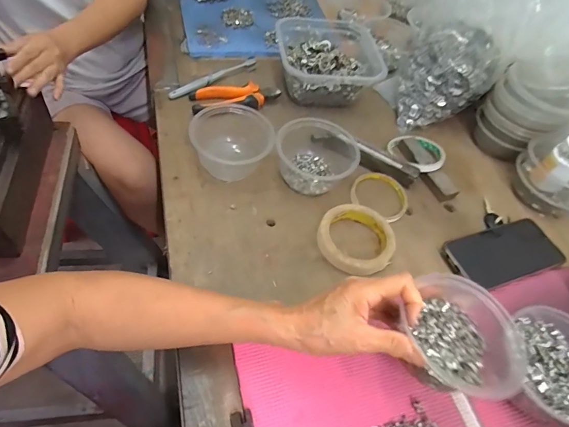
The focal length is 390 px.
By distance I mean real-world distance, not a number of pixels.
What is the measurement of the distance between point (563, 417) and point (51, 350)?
0.470 meters

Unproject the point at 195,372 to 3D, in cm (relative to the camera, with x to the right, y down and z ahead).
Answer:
(-9.3, 16.5, 40.1)

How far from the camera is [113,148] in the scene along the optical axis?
2.541 feet

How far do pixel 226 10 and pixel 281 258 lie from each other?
22.13 inches

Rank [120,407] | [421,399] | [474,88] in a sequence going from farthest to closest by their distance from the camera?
[120,407] > [474,88] > [421,399]

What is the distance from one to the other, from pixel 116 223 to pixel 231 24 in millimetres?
478

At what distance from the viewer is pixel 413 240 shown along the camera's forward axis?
1.843 ft

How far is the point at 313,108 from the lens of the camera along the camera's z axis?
0.695 metres

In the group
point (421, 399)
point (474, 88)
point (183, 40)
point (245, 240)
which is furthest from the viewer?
point (183, 40)

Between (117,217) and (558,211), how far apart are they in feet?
2.584

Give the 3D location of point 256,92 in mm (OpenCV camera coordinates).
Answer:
(-48, -202, 652)

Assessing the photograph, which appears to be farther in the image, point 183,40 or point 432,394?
point 183,40

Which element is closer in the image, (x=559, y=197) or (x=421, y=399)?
(x=421, y=399)

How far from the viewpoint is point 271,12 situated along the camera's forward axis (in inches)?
32.63

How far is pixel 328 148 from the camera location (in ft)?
2.042

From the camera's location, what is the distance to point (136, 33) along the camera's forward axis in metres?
0.841

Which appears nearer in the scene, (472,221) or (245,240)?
(245,240)

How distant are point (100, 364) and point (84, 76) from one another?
1.837ft

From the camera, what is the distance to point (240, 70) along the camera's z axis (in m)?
0.702

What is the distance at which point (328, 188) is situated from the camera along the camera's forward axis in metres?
0.579

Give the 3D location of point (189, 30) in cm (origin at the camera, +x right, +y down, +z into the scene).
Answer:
(-18.3, -35.0, 73.3)

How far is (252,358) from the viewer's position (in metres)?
0.406

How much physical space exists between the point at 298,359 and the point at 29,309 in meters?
0.262
